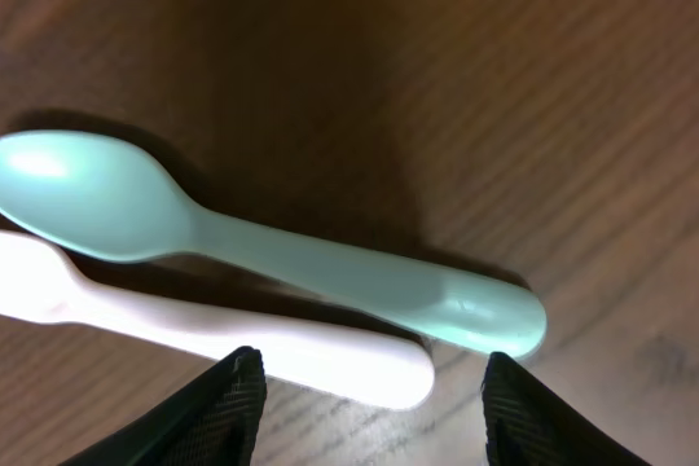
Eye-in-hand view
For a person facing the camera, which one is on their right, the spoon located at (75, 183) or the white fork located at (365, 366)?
The spoon.
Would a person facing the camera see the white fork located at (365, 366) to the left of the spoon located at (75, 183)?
Yes.
